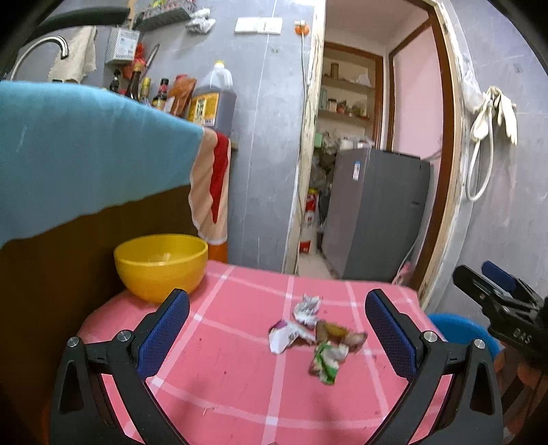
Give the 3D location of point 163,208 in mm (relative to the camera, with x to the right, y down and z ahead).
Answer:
(-186, -36, 314)

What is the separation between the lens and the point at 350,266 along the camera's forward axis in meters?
1.160

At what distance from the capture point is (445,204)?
2.343ft

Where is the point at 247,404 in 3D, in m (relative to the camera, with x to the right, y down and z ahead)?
(-0.024, 0.148, 0.132)

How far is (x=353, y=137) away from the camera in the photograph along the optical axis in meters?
1.807

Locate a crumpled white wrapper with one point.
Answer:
[307,306]

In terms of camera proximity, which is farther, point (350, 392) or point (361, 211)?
point (361, 211)

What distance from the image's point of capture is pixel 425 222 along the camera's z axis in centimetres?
103.8

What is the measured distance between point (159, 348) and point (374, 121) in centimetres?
216.2

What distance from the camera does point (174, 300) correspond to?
0.091 metres

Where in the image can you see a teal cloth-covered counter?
(86,154)

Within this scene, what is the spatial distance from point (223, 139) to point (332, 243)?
43.84 inches

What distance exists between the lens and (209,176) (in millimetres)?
435

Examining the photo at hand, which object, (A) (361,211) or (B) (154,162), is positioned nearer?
(B) (154,162)

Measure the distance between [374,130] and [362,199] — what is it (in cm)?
110.2

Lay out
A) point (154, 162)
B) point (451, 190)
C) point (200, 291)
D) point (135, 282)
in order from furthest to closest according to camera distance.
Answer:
1. point (451, 190)
2. point (200, 291)
3. point (154, 162)
4. point (135, 282)

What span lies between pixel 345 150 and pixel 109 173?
1.329 meters

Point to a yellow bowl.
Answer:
(161,265)

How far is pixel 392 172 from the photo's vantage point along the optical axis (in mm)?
991

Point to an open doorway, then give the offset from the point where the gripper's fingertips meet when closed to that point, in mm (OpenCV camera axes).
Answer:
(373, 171), offset (520, -343, 858)

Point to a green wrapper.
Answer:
(325,359)

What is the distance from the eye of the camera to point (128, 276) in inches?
7.57

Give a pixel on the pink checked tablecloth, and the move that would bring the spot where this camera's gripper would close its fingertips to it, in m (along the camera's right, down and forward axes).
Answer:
(223, 370), offset (-0.049, 0.099, 0.034)
